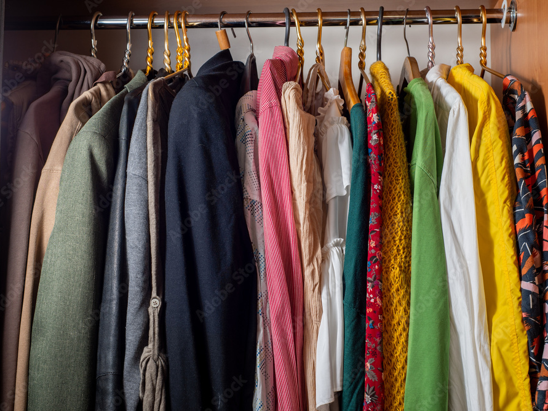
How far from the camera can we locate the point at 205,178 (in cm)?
73

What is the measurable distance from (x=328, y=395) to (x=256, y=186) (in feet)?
1.33

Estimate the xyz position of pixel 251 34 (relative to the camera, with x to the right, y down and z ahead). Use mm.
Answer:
(-72, -533, 1242)

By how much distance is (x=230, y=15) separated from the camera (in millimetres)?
967

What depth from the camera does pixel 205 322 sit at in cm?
71

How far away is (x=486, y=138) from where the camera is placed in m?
0.79

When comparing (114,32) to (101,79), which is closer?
(101,79)

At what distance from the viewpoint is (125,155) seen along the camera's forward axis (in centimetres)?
77

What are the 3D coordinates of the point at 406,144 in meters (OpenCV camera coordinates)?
(0.30, -0.14, 0.91)

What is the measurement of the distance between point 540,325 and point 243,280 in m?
0.55

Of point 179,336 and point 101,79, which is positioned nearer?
point 179,336

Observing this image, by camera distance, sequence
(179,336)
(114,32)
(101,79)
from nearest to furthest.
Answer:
1. (179,336)
2. (101,79)
3. (114,32)

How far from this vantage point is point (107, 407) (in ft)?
2.27

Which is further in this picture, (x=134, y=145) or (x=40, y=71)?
(x=40, y=71)

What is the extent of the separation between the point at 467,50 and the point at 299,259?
2.91 feet

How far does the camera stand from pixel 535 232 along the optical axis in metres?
0.76

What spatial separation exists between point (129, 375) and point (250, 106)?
567 mm

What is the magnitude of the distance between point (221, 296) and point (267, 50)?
84cm

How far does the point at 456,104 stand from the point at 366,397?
571mm

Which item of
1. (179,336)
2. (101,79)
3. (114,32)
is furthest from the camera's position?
(114,32)

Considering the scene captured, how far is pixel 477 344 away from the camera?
0.72 meters

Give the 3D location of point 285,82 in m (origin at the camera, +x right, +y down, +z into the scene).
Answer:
(0.02, -0.26, 0.86)

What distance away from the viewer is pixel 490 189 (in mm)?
776
